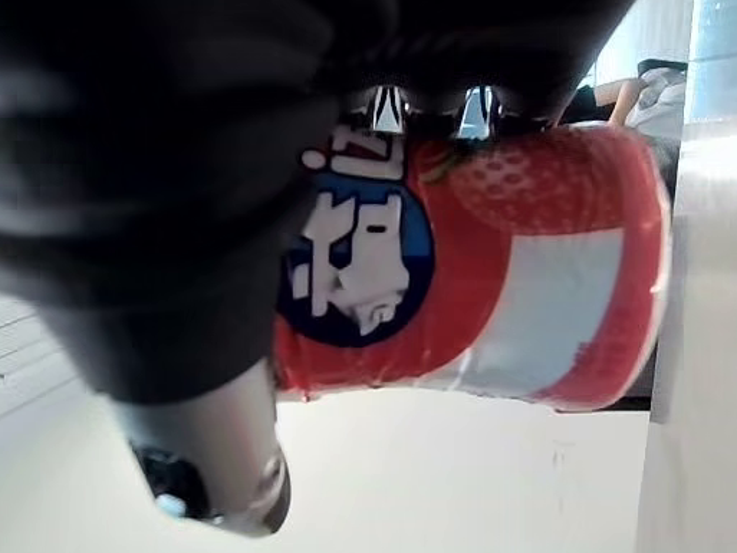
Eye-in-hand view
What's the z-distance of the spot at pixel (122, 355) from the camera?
Looks like 2.5 inches.
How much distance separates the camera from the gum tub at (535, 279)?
Somewhere near 3.6 inches.
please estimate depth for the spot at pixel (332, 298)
It's roughly 3.5 inches from the lens.
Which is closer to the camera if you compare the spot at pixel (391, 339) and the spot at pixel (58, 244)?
The spot at pixel (58, 244) sits closer.
